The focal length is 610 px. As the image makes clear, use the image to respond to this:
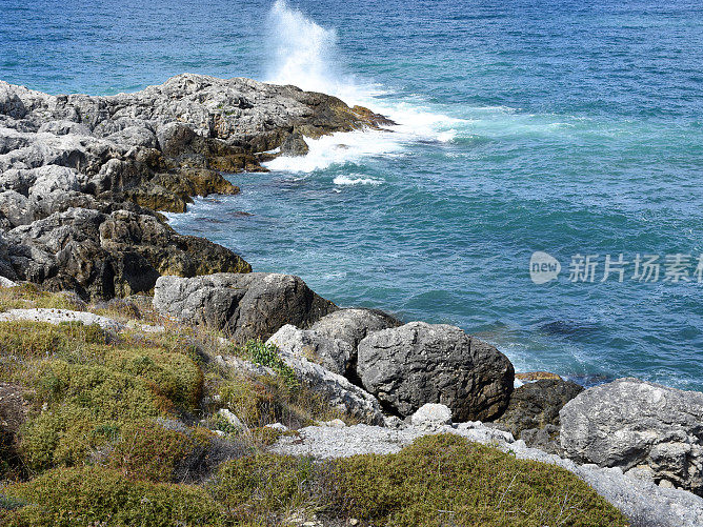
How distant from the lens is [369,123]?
5484 cm

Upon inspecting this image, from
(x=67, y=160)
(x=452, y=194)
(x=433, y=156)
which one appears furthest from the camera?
(x=433, y=156)

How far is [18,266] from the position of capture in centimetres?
2078

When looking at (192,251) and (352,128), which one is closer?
(192,251)

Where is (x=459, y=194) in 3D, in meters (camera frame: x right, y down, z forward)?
(6.89, -4.44, 39.27)

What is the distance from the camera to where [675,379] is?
2146 cm

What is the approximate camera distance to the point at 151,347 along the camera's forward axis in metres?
13.7

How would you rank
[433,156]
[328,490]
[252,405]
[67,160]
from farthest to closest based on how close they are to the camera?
[433,156] > [67,160] > [252,405] > [328,490]

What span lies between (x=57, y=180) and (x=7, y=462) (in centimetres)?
2314

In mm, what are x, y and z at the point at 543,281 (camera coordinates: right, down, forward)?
(8984, 837, 28794)

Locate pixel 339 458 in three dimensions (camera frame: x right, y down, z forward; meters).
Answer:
(-0.20, 3.25, 10.21)

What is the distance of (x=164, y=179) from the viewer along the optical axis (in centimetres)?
3711

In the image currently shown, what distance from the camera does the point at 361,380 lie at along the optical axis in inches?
722

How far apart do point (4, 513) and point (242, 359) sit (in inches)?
304

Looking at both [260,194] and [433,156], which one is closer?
[260,194]

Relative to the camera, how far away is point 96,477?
829 centimetres

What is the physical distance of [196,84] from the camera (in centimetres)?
5097

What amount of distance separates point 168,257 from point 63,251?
426cm

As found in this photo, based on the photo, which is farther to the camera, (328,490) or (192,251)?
(192,251)

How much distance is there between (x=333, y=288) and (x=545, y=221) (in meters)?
14.0

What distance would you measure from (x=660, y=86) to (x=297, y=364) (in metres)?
61.3

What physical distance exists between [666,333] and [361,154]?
2867 centimetres

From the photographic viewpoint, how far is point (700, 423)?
13.8 m
